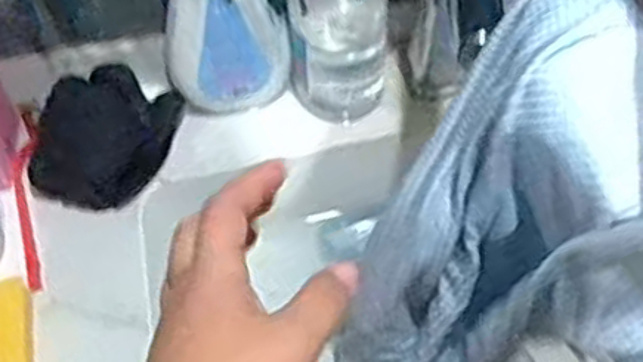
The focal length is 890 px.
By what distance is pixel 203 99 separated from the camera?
0.71 metres

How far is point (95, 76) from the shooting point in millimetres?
726

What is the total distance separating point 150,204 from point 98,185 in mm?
43

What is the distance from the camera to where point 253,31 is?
66.2 cm

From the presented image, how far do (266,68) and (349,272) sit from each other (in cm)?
34.1

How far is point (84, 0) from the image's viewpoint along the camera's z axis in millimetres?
684

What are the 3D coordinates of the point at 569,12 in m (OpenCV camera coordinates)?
(0.085, -0.058, 0.295)

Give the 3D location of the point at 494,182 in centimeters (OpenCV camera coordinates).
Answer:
(6.7, 0.1, 34.0)

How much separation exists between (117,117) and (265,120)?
0.12 metres

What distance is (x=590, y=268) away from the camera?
0.30m

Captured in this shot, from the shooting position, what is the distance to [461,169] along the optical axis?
34.9 centimetres

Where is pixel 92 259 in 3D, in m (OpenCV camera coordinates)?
(-0.168, 0.057, 0.678)

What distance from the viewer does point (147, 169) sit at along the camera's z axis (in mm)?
714

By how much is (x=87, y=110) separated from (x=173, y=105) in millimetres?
66

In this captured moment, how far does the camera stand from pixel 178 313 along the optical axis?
1.217ft

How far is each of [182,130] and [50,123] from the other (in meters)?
0.10

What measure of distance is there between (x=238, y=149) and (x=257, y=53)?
90 mm

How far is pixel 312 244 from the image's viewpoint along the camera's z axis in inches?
28.89
